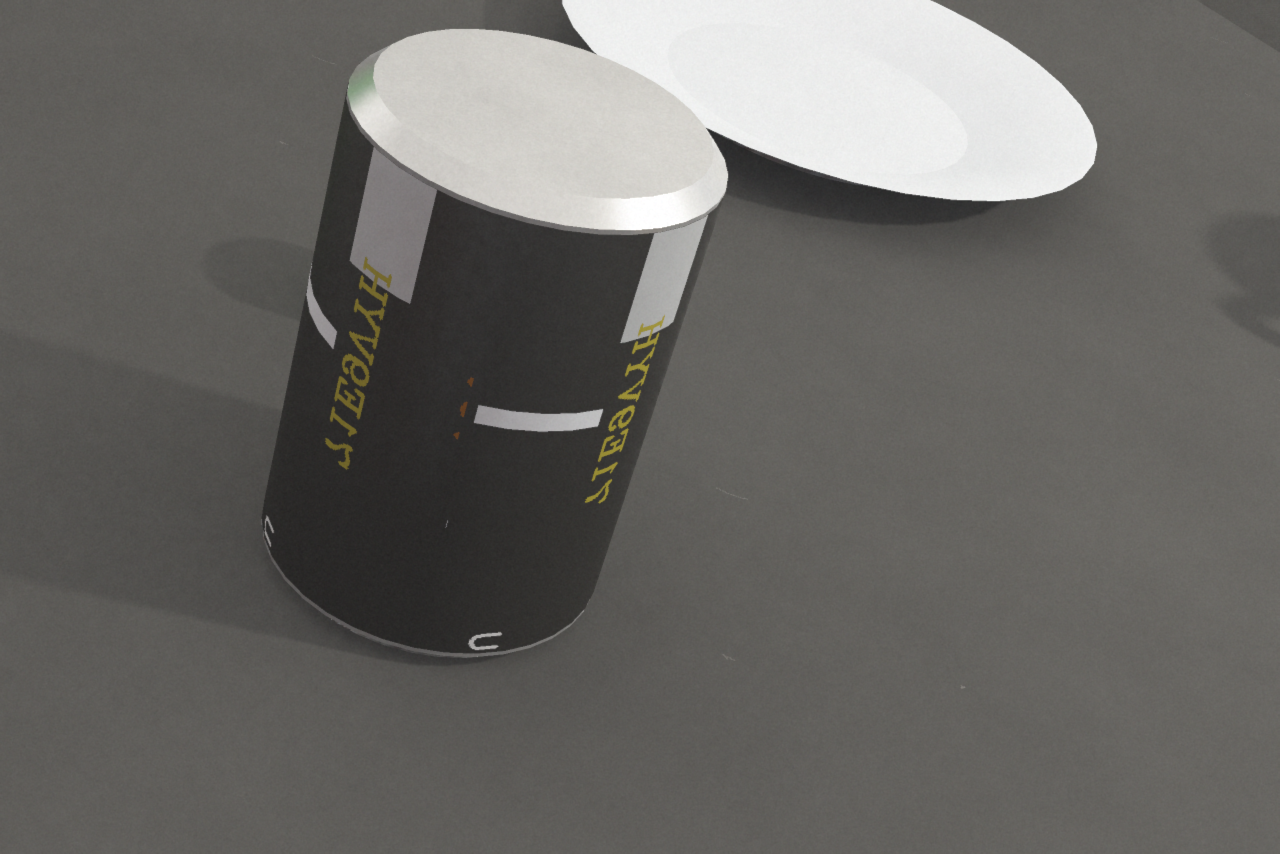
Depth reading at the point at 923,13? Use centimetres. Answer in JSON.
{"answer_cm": 75.0}
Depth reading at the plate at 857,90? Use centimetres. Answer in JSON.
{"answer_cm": 70.0}
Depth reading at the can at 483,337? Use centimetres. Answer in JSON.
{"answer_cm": 34.8}
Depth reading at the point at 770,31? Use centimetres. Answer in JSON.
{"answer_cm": 72.5}
